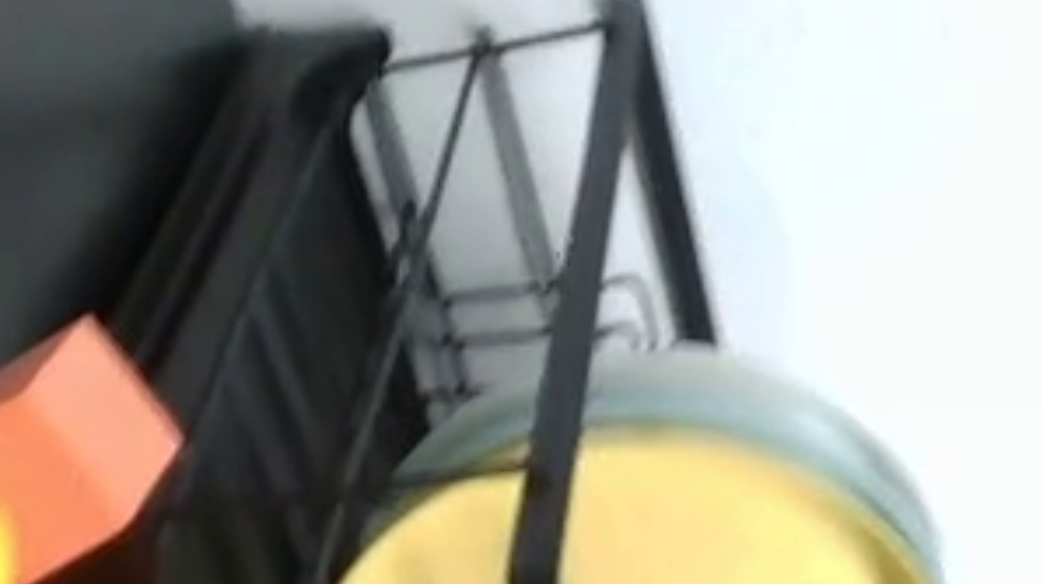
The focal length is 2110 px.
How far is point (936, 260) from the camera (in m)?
0.741
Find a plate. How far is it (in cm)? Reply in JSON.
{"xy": [754, 578], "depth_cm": 62.6}
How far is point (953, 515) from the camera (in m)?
0.788
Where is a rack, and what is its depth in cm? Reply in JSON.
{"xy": [348, 278], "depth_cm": 70.7}
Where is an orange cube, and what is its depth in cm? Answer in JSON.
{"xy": [75, 438], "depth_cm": 44.5}
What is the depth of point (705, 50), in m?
0.711
